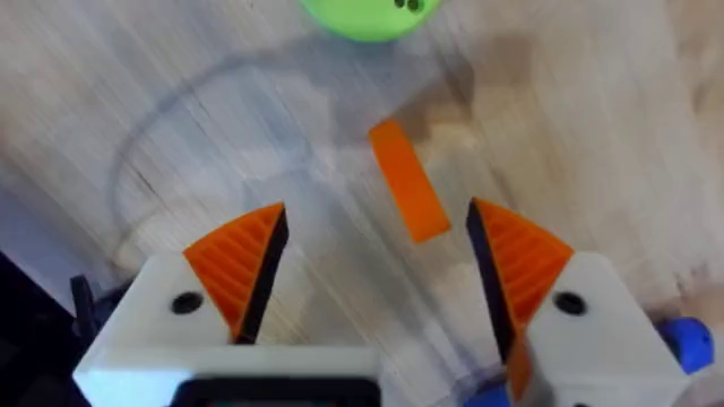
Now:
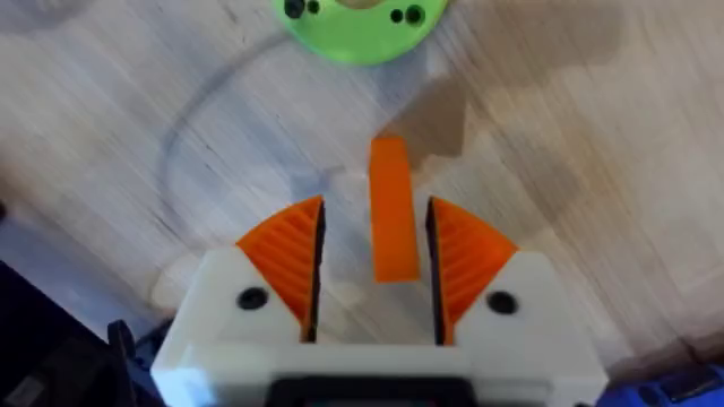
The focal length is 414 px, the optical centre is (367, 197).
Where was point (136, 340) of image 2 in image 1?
[96, 299]
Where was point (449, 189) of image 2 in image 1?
[425, 168]
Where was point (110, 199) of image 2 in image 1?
[87, 148]
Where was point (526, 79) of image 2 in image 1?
[501, 75]
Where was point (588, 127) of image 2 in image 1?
[548, 123]
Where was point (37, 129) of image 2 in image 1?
[17, 66]
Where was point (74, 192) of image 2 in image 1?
[48, 137]
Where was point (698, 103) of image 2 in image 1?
[634, 112]
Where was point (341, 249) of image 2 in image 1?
[319, 218]
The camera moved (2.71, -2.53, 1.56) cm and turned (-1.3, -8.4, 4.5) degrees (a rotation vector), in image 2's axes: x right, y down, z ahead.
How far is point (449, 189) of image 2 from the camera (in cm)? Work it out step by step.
Same point in image 1: (425, 168)
Lens distortion: small
Corrected for the turn = (425, 168) rotated by (1.3, 8.4, -4.5) degrees = (486, 150)
Disparity in y = 150 − 189 = -39 px
Pixels from centre = 150 − 197 = -47 px
Depth = (focal length × move down − pixels from centre × move ahead) ÷ disparity = (414 × (-2.53) − (-47) × 1.56) ÷ (-39) = (-1047.42 − (-73.32)) ÷ (-39) = -974.1 ÷ (-39) = 25.0 cm
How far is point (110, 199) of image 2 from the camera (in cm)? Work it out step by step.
Same point in image 1: (87, 148)
Lens distortion: small
Corrected for the turn = (87, 148) rotated by (1.3, 8.4, -4.5) degrees = (164, 161)
Disparity in x = 164 − 110 = 54 px
Pixels from centre = 164 − 367 = -203 px
Depth = (focal length × move right − pixels from centre × move ahead) ÷ disparity = (414 × 2.71 − (-203) × 1.56) ÷ 54 = (1121.94 − (-316.68)) ÷ 54 = 1438.62 ÷ 54 = 26.6 cm
